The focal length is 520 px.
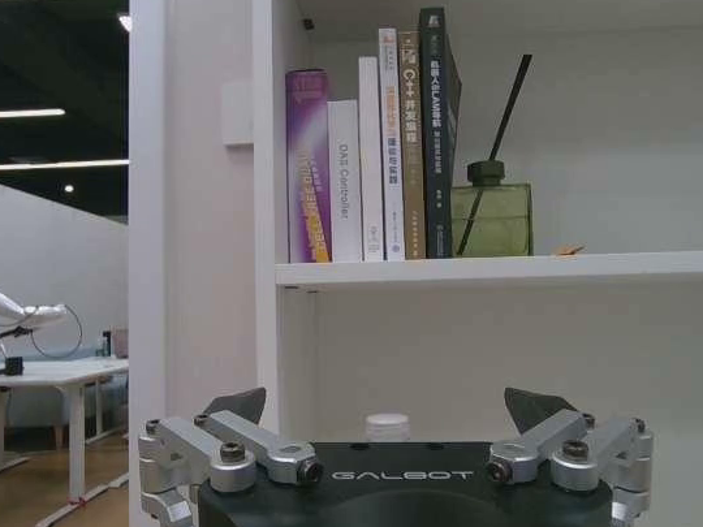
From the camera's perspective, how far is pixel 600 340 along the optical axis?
2.155 ft

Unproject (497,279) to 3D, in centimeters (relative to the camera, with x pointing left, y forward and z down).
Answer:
(-12.9, 45.0, 1.4)

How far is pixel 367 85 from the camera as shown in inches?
20.22

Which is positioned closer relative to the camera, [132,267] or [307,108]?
[307,108]

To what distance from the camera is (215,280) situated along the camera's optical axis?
721 mm

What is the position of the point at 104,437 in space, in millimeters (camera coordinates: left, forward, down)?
(2100, 4319, 1487)

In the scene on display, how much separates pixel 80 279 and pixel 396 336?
4.96m

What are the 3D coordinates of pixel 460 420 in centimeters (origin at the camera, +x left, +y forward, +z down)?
(-14.2, 66.2, 20.7)

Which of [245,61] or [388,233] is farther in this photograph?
[245,61]

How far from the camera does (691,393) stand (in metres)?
0.64

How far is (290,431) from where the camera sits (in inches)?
19.28

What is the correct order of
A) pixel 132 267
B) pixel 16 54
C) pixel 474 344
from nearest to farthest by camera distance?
pixel 474 344 → pixel 132 267 → pixel 16 54

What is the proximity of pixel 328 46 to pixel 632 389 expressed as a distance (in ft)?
2.00

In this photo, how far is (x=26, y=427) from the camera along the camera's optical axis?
12.578ft

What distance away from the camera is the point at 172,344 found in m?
0.72

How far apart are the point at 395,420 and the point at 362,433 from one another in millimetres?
229

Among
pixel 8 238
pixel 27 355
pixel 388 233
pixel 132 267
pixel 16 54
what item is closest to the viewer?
pixel 388 233

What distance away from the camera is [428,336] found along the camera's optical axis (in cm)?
67.3

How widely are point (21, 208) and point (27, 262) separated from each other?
0.46m

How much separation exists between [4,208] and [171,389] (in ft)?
14.41

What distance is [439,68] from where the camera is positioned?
0.51m

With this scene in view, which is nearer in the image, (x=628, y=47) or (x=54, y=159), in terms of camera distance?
(x=628, y=47)

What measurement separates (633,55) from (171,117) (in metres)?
0.64
